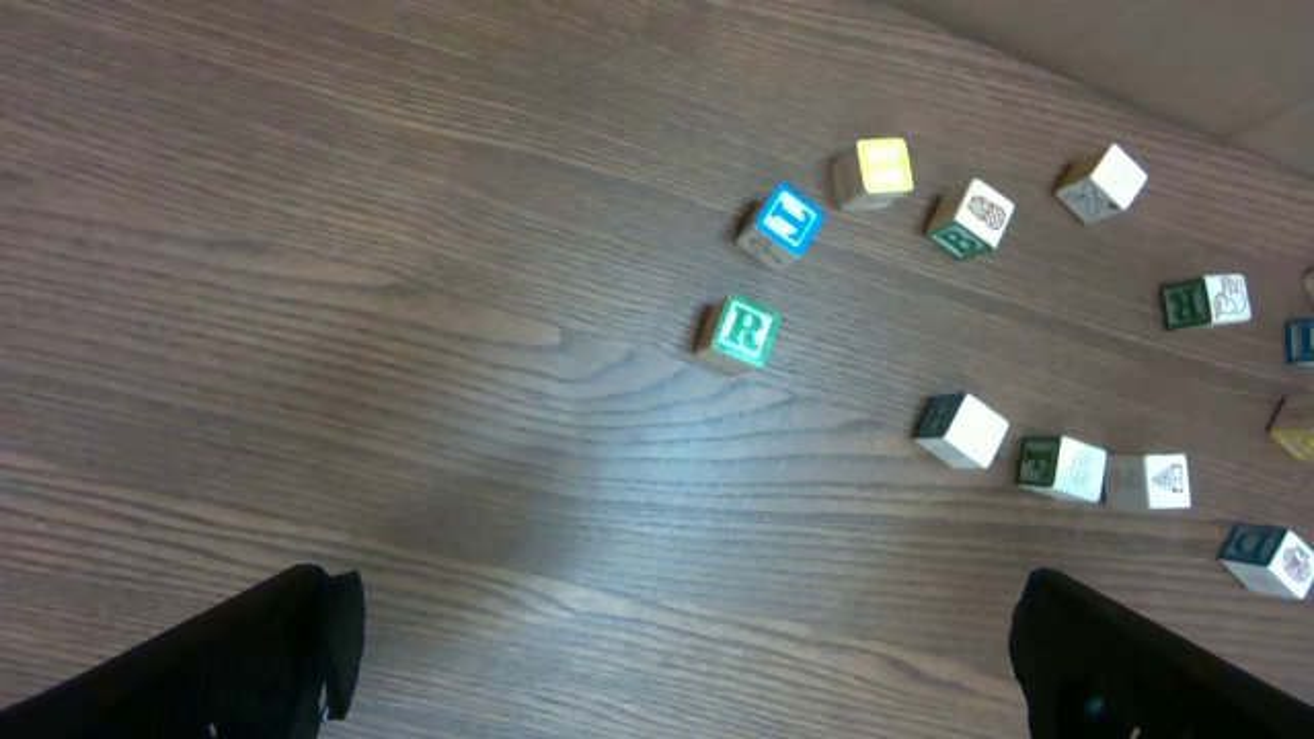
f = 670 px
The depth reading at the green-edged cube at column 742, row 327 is thirty-three centimetres.
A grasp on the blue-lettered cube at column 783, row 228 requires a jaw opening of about three centimetres.
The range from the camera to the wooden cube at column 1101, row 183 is thirty-nine centimetres.
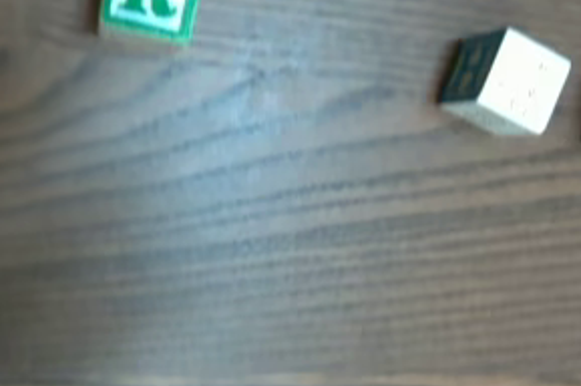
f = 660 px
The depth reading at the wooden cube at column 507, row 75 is twenty-four centimetres.
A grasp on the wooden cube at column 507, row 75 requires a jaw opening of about four centimetres.
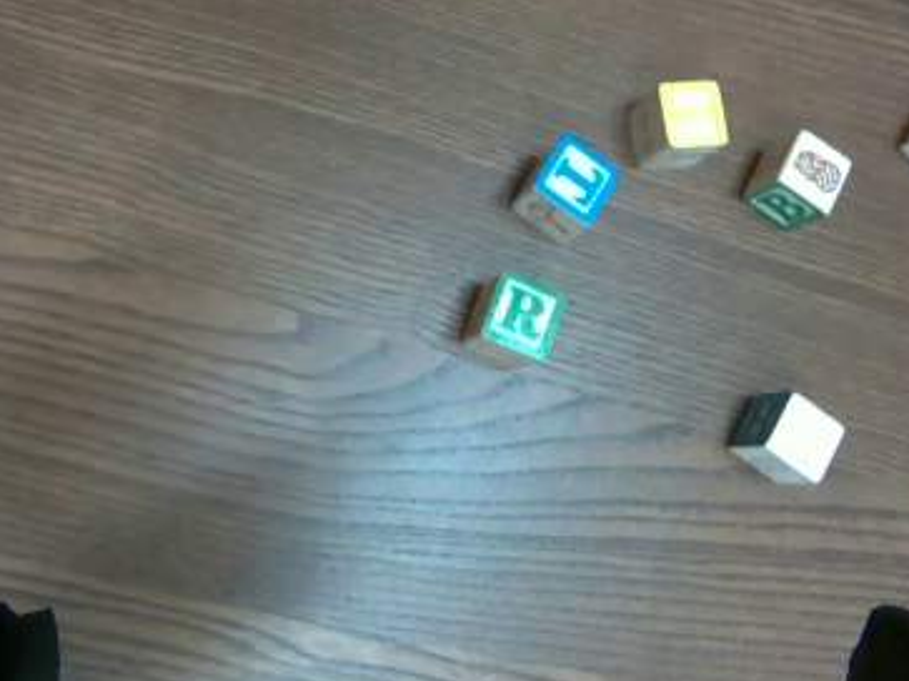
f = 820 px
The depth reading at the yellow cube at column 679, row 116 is thirty-six centimetres.
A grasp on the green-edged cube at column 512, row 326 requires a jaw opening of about three centimetres.
